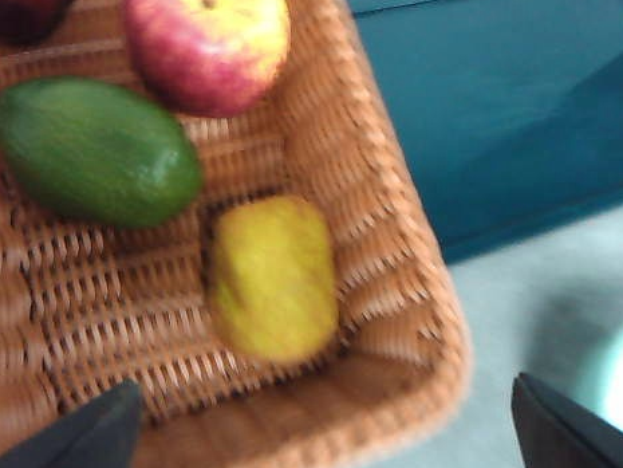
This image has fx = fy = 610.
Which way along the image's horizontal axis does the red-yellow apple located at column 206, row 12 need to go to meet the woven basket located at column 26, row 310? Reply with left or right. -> left
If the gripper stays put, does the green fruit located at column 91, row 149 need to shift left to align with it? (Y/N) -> N
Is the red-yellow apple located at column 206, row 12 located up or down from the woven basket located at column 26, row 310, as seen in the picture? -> up
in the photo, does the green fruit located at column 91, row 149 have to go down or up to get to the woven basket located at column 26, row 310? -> down
